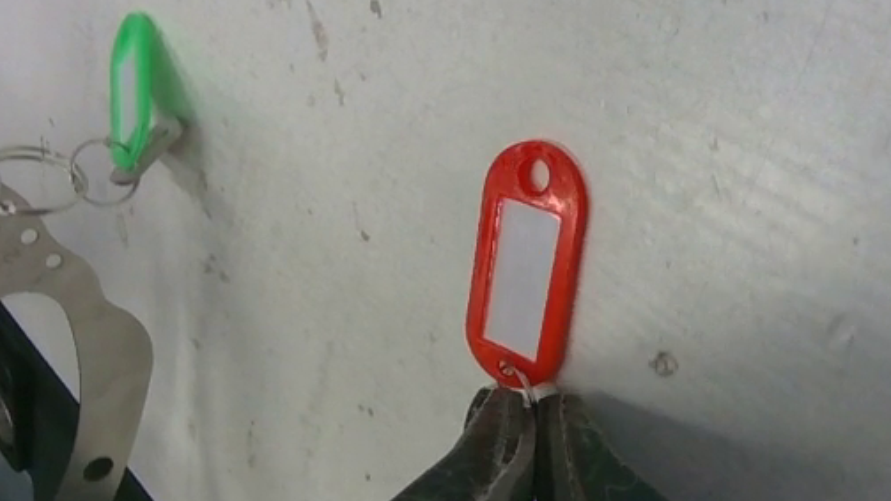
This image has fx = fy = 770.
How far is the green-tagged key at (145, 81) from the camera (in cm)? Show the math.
Real size ≈ 4.3 cm
Endpoints: (145, 15), (145, 169)
Apparent size = 169 - 15 = 154 px
Depth = focal length × real size / apparent size = 770 × 4.3 / 154 = 21.5 cm
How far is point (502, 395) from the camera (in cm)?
13.5
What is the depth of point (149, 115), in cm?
21.7
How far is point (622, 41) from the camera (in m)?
0.126
